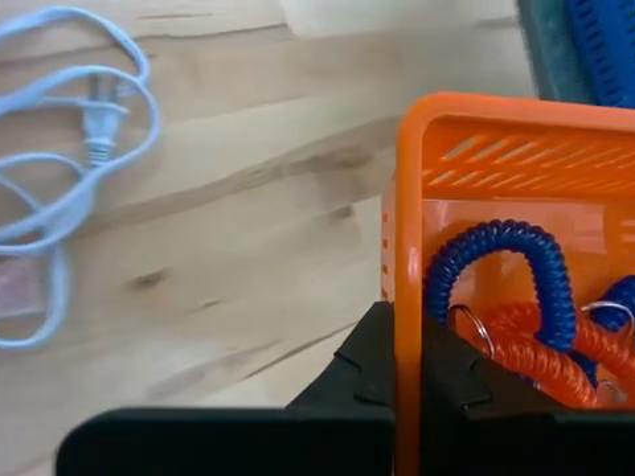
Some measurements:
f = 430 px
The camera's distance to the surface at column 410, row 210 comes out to 7.6 centimetres.
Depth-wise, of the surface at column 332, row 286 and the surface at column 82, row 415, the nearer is the surface at column 82, row 415.
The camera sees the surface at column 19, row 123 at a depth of 25.3 centimetres.
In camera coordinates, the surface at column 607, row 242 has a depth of 16.1 centimetres.
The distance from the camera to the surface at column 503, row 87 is 42.0 centimetres.
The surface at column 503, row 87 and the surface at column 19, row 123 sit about 40.2 centimetres from each other.
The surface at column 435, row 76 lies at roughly 38.5 centimetres from the camera.
